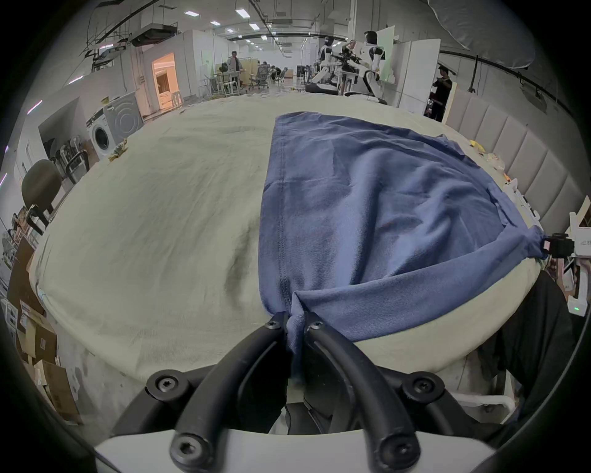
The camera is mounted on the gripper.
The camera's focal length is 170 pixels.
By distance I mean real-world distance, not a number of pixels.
Query: Distance of the spot at <431, 187> relative to the spot at <340, 123>?
Result: 221 mm.
Query: Is the spot at <431, 187> in excess of 100 mm from the lens? Reply YES or NO.
Result: YES.
Query: How far does the camera sit from the spot at <340, 123>?
Result: 304 mm.
